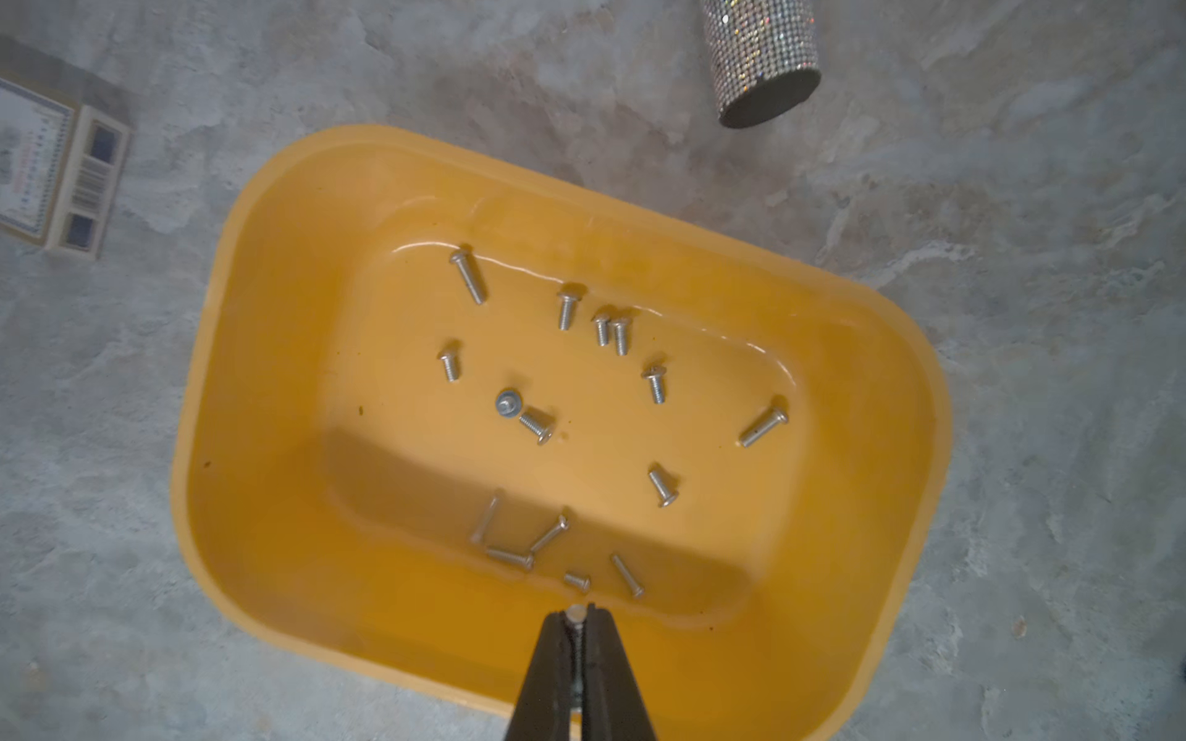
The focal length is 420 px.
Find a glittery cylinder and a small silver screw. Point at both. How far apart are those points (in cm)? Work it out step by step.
Glittery cylinder: at (760, 34), depth ≈ 15.8 cm
Small silver screw: at (776, 418), depth ≈ 19.8 cm
Offset in the image plane ≈ 14.1 cm
Depth offset = 19.8 - 15.8 = 4.0 cm
Straight-line distance = √(offset in the image plane² + depth offset²) = √(14.1² + 4.0²) = 14.7 cm
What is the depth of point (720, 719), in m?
0.160
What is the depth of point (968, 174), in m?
0.196
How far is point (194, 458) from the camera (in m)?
0.142
